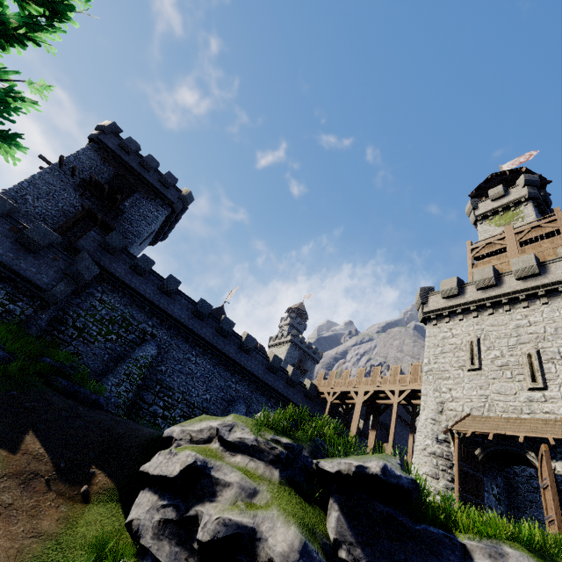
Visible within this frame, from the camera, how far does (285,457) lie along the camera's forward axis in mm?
9391

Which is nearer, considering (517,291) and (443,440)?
(443,440)

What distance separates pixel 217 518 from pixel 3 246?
2142 cm

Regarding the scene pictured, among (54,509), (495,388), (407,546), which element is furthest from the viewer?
(495,388)

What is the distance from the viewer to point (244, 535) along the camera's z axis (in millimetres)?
7387

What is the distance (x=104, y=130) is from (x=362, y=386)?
37637 millimetres

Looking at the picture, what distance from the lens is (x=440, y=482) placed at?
15.5m

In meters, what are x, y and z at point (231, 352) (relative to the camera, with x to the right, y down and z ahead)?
(-5.07, 7.31, 28.70)

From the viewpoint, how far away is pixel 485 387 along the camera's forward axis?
17.3 metres

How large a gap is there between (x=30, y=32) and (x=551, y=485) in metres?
20.7

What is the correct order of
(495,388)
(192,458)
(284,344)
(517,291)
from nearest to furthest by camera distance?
(192,458), (495,388), (517,291), (284,344)

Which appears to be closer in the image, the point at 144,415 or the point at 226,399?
the point at 144,415

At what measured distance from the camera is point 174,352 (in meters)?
25.8

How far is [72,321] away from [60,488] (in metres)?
14.8

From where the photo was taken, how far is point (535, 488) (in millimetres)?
18656

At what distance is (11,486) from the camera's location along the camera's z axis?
30.0 feet

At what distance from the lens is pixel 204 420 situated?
11.2 m

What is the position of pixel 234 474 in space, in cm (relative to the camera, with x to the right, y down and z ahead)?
(-141, 594, 862)

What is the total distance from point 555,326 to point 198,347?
26.8 meters

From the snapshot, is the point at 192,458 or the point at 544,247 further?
the point at 544,247

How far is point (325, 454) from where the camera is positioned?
10094 millimetres

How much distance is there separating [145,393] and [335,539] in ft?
67.5

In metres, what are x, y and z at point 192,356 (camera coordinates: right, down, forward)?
(-8.39, 7.22, 26.70)
